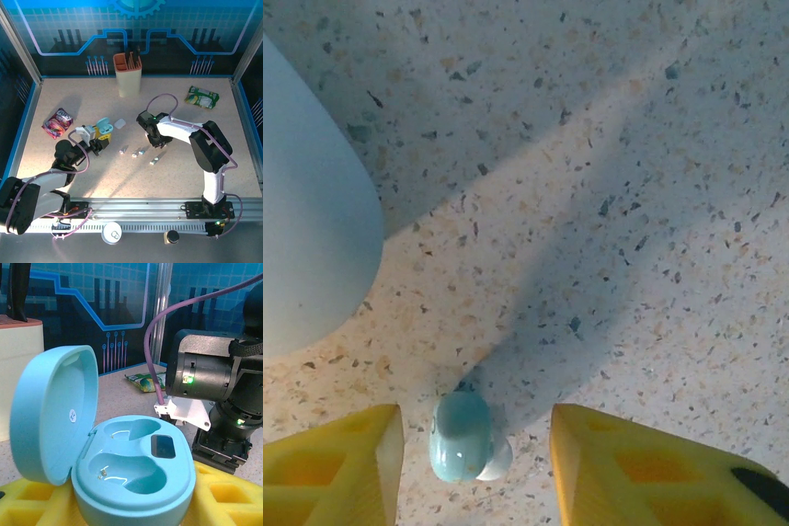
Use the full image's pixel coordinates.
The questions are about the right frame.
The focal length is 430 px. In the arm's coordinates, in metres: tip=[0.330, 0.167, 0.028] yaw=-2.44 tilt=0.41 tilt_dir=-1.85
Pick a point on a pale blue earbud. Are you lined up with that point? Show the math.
Pale blue earbud: at (460, 437)
Where the gripper would land: (467, 413)
Error right in the image ~ -0.003 m
Error up in the image ~ -0.004 m
Image right, in the arm's axes = (cos(yaw), sin(yaw)) = (cos(-2.44), sin(-2.44)) = (-0.764, -0.645)
Image up, in the arm's axes = (-sin(yaw), cos(yaw)) = (0.645, -0.764)
Move = error right * image right + error up * image up = -0.003 * (-0.764, -0.645) + (-0.004) * (0.645, -0.764) = (0.000, 0.005) m
Goal = tip + move = (0.330, 0.167) + (0.000, 0.005) = (0.330, 0.172) m
Distance to move = sqrt(0.000**2 + 0.005**2) = 0.005 m
Lined up (within 0.02 m)? 0.005 < 0.02, so yes
